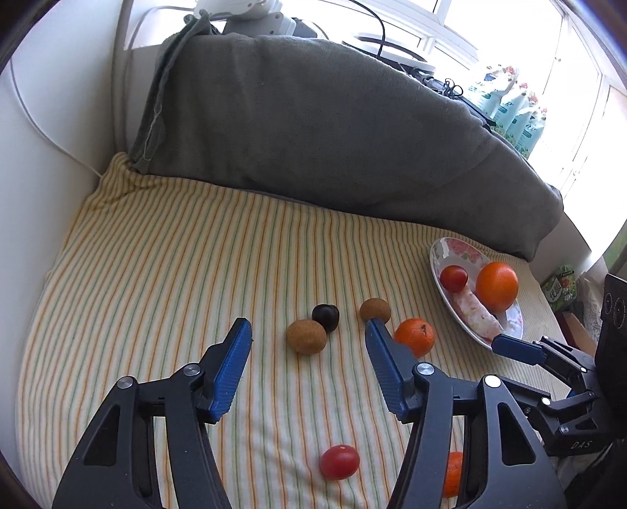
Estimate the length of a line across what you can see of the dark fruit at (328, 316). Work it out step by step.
Real span ≈ 2.3 cm
Opposite edges: (317, 305), (337, 326)
Apparent span = √((337 − 317)² + (326 − 305)²) = 29 px
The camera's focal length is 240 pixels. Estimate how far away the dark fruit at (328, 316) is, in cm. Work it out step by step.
Distance = focal length × real span ÷ apparent span = 240 × 2.3 ÷ 29 = 19.0 cm
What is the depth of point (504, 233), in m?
0.355
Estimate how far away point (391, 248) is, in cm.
28.8
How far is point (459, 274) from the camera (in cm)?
22.9
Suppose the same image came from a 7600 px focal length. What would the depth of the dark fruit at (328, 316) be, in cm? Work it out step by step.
Distance = focal length × real span ÷ apparent span = 7600 × 2.3 ÷ 29 = 602.8 cm
